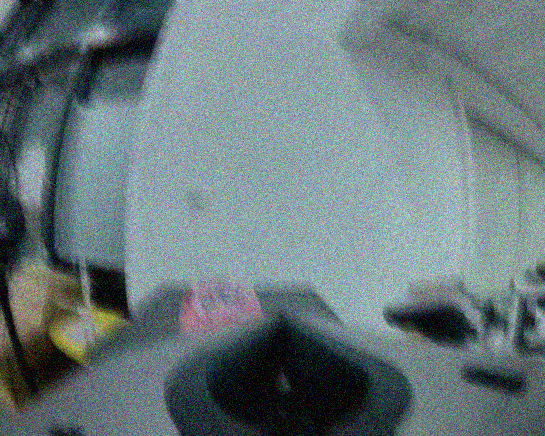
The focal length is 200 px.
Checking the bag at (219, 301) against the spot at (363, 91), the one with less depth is the bag at (219, 301).
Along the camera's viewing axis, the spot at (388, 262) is 1.142 m out.
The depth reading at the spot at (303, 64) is 1.070 m.
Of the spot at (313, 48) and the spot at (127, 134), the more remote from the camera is the spot at (127, 134).
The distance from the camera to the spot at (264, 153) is 1.049 m.
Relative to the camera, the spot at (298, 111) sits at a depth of 1.067 m.
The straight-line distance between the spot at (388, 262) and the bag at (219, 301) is 1.063 m.
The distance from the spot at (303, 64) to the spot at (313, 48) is 0.170 m.
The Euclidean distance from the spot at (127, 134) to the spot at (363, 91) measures 1.659 m.
